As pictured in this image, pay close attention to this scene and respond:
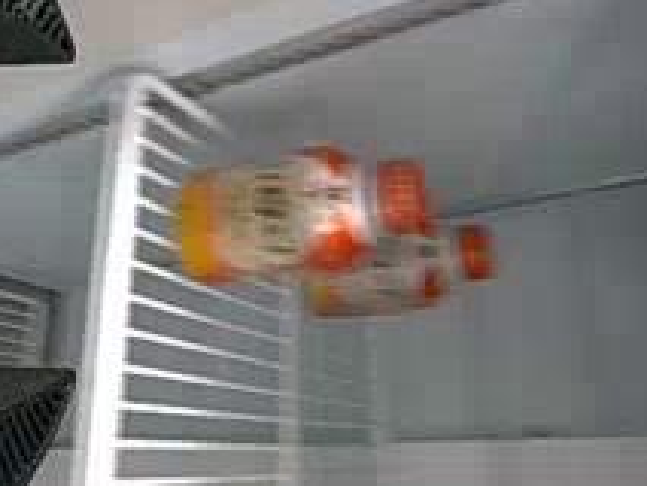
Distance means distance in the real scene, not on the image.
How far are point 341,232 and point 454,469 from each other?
1.036 ft

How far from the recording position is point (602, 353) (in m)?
0.529

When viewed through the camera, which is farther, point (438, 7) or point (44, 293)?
point (44, 293)

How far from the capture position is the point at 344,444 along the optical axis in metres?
0.583

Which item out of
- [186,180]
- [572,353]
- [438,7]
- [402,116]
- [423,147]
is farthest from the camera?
[572,353]

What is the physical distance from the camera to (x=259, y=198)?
325 mm

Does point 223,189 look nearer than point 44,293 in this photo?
Yes

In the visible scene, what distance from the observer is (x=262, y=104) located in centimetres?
40.3

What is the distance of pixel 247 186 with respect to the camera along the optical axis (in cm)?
33.1

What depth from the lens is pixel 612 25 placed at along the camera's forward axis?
334 mm

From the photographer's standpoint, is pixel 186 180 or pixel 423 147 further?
pixel 423 147

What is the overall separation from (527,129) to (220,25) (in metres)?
0.222

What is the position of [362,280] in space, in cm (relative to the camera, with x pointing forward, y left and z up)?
(44.7, -2.6, -2.5)

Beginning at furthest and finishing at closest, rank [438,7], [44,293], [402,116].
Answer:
[44,293] → [402,116] → [438,7]

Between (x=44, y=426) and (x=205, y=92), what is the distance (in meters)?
0.260

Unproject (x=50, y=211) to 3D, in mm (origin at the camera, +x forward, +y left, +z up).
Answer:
(576, 243, 29)

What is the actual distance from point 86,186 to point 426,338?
31.9cm

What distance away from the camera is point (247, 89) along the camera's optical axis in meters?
0.384

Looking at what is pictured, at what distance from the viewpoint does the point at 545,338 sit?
1.808ft

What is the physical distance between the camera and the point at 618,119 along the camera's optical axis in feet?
1.417

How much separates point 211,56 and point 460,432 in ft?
1.245

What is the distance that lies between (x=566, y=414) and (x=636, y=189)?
18.7 cm

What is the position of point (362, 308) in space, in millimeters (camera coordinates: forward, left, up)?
(460, -27, -45)
